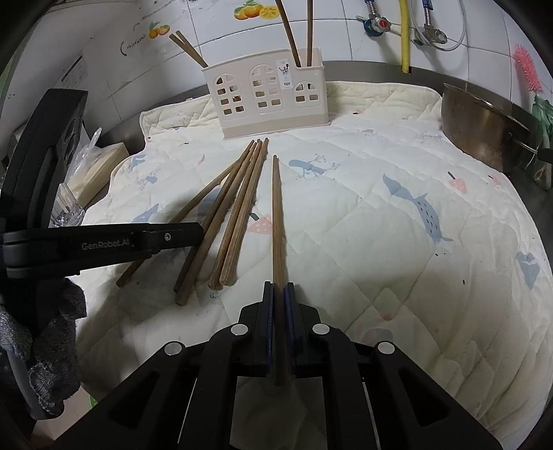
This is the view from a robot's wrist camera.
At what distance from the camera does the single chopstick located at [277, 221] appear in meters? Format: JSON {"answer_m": 0.169}
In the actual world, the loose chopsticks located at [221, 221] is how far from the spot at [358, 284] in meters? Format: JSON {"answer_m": 0.126}
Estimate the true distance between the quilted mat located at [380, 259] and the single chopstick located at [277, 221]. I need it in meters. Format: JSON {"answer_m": 0.084}
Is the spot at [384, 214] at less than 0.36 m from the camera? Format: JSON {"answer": true}
